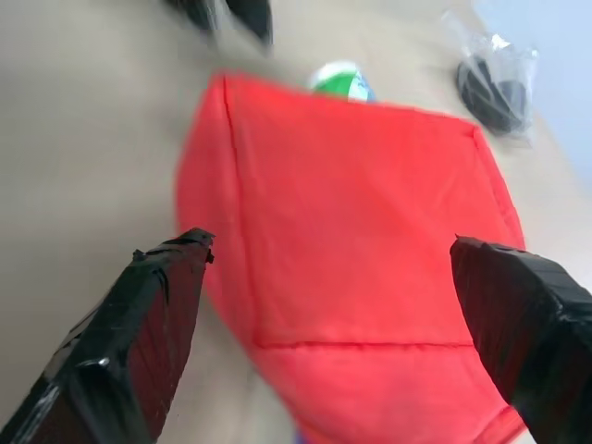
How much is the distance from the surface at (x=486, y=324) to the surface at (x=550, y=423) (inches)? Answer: 0.9 in
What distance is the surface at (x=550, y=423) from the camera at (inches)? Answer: 2.6 in
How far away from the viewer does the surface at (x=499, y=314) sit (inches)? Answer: 3.0 in
